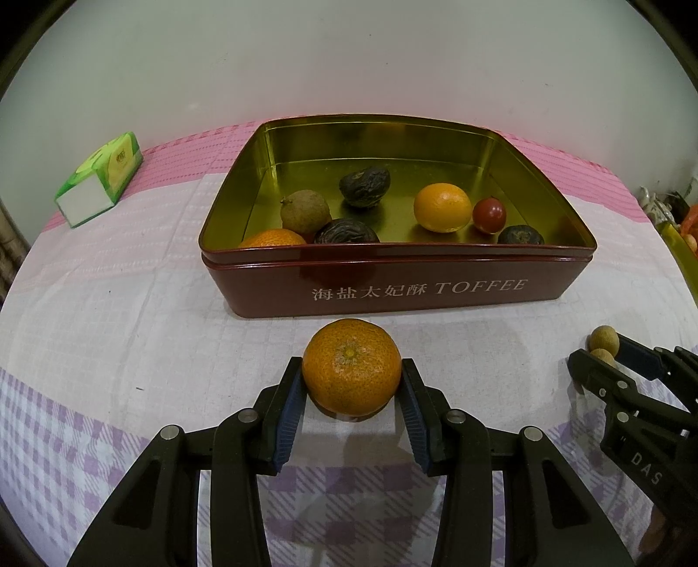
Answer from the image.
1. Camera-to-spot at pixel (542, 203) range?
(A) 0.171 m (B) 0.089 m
A
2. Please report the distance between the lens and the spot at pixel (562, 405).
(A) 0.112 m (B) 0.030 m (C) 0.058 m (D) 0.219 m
A
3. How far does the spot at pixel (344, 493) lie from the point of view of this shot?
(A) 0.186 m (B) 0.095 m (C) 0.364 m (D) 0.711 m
B
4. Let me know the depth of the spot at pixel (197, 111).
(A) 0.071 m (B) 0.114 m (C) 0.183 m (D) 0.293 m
D
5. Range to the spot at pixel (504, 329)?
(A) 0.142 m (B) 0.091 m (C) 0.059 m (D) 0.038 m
A
